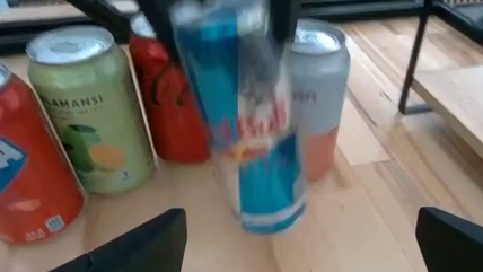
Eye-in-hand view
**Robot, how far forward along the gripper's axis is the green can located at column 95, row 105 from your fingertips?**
15.0 cm.

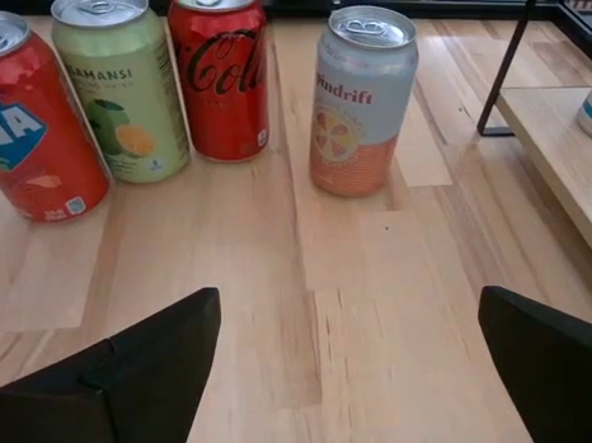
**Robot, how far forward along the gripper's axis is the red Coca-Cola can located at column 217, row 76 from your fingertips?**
20.1 cm.

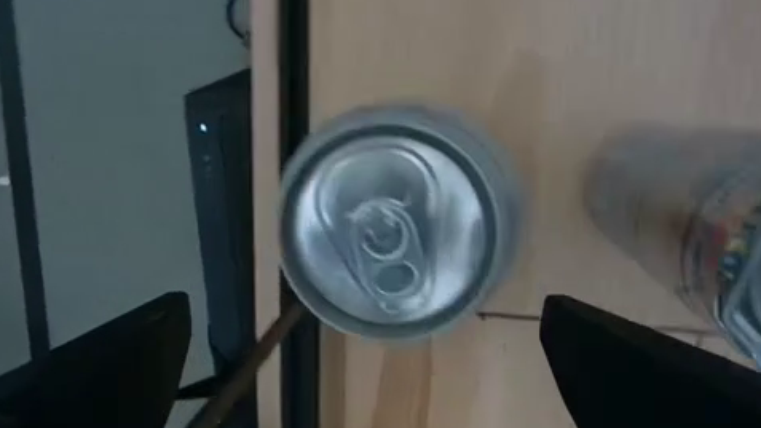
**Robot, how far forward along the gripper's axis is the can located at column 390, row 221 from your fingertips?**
2.1 cm.

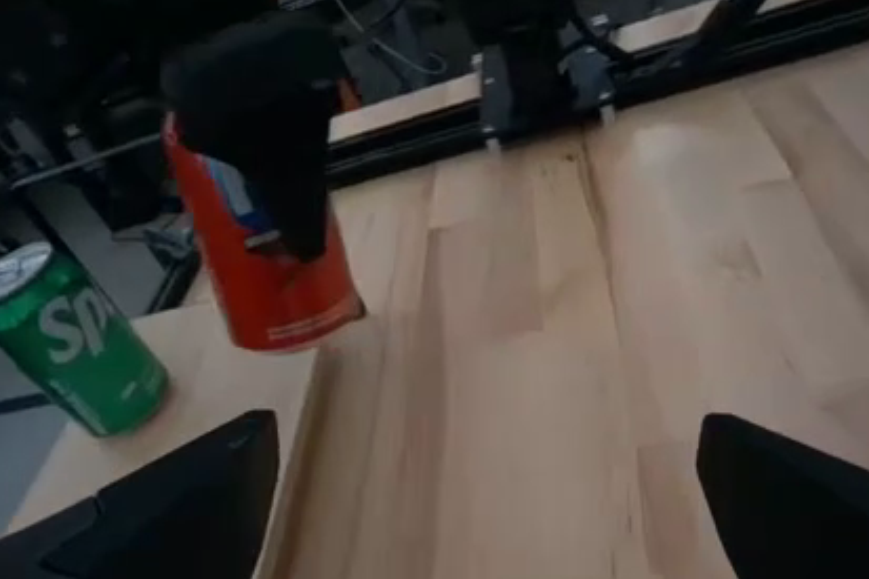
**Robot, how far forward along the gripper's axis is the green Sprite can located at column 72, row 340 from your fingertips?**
27.2 cm.

